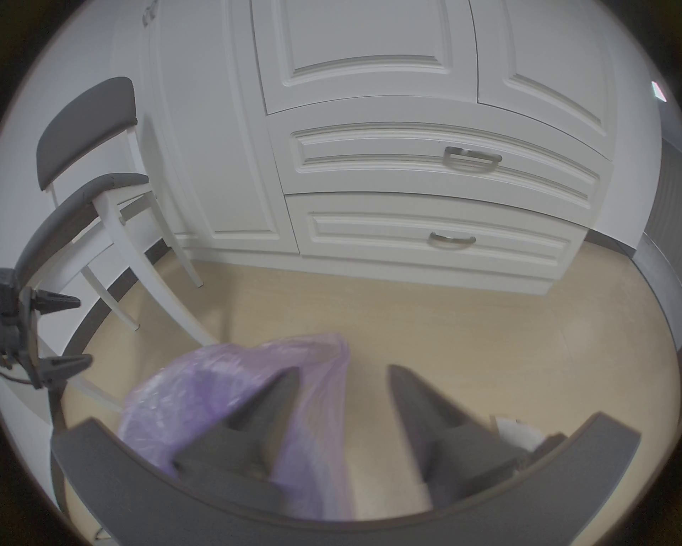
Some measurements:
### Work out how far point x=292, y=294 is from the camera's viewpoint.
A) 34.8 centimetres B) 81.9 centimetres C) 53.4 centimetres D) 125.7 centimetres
C) 53.4 centimetres

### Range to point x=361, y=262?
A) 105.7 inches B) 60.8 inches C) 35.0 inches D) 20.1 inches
D) 20.1 inches

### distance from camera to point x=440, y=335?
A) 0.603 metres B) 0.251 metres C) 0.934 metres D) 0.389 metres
D) 0.389 metres

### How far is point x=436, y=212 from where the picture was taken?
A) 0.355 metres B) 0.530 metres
A) 0.355 metres

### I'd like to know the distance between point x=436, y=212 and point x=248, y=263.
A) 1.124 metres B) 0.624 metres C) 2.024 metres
B) 0.624 metres

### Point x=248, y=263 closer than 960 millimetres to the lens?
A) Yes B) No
A) Yes

